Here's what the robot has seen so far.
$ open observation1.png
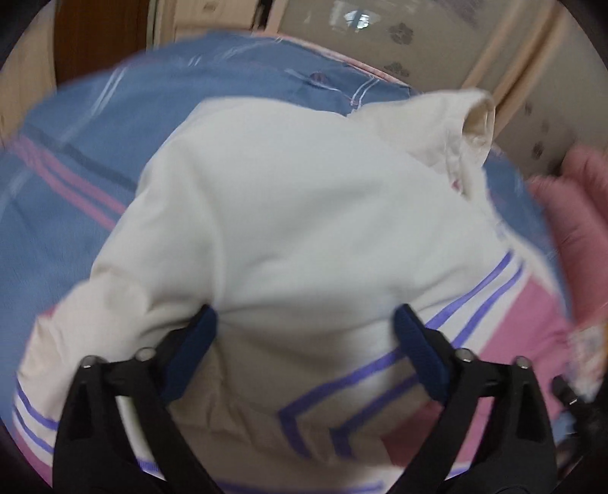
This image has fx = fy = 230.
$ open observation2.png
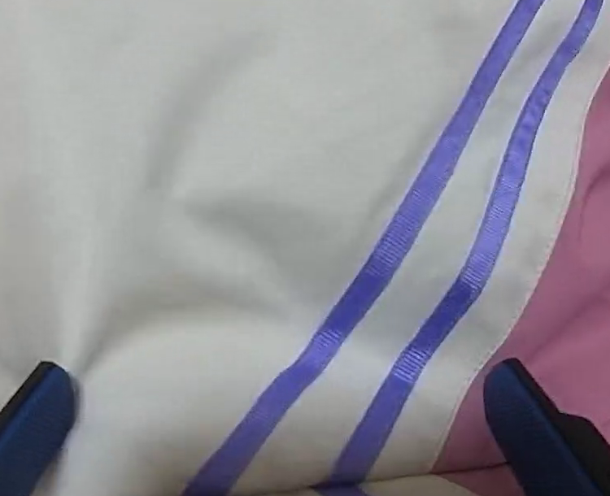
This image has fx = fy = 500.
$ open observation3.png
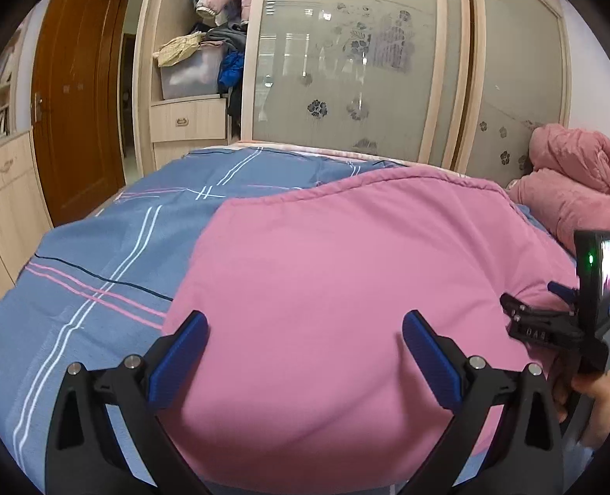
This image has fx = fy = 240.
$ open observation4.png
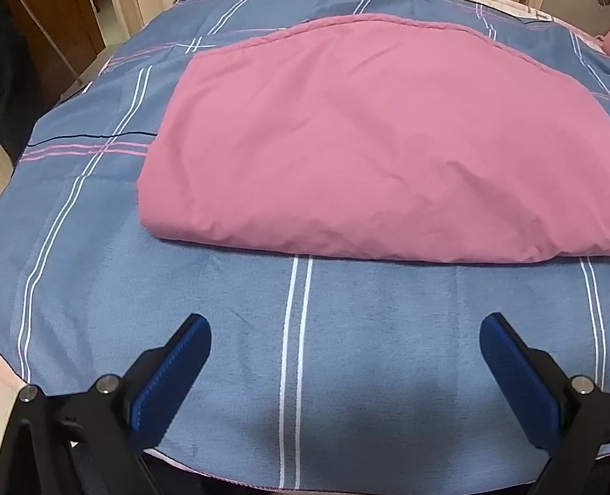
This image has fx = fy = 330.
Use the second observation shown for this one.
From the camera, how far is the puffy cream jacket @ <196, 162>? Looks like 10.7 cm.
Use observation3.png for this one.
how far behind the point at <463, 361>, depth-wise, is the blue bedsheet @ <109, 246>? 18.0 cm more distance.
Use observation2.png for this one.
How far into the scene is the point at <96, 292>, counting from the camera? Depth: 10.1 cm.
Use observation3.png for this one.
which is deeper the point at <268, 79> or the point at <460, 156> My answer is the point at <460, 156>.
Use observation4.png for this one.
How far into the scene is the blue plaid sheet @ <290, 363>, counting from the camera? Close to 27.9 cm.
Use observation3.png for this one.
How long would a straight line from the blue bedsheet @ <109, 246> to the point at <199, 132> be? It comes to 86.6 cm.
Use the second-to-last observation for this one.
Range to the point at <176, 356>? The depth is 7.9 cm.
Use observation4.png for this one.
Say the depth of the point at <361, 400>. Maybe 25.9 cm.
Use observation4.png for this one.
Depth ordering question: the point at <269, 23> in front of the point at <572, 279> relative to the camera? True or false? False.
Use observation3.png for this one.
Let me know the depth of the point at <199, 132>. 91.3 cm.
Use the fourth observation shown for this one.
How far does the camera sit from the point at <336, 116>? I'd estimate 33.7 cm.
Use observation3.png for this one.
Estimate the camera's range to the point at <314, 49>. 67.7 cm or so.
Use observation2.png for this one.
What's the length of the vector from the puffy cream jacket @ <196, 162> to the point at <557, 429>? 9.2 cm or so.
